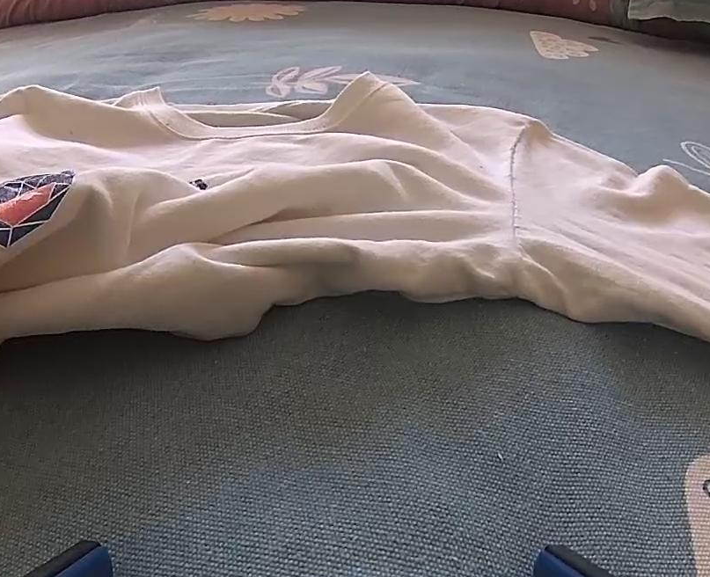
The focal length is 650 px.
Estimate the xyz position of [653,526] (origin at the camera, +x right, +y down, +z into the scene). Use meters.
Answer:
(0.079, 0.059, 0.150)

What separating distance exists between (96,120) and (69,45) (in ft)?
1.278

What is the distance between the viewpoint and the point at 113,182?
207mm

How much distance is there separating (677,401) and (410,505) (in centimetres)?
9.6

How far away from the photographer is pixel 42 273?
0.620 feet

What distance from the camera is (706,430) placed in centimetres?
17.7

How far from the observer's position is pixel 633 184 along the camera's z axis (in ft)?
1.021

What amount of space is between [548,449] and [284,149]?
232mm

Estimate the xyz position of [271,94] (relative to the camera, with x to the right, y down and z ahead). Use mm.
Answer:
(-58, -141, 458)

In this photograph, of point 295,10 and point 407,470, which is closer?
point 407,470

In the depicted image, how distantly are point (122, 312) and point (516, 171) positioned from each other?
19.8 centimetres

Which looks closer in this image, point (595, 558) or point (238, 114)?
point (595, 558)

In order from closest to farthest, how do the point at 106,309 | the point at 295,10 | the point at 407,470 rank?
the point at 407,470, the point at 106,309, the point at 295,10

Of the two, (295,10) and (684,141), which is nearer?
(684,141)

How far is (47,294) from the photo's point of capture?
0.612ft

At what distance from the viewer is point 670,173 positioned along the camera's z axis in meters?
0.309

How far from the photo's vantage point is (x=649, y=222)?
0.926 ft

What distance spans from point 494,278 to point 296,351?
0.073 m

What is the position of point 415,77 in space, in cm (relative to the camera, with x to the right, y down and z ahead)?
(4.7, -16.3, 48.5)

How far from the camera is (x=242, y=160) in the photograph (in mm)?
340

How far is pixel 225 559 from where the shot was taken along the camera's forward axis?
0.466ft

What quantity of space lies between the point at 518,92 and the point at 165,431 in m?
0.379

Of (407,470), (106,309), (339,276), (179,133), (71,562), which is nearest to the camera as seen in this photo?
(71,562)
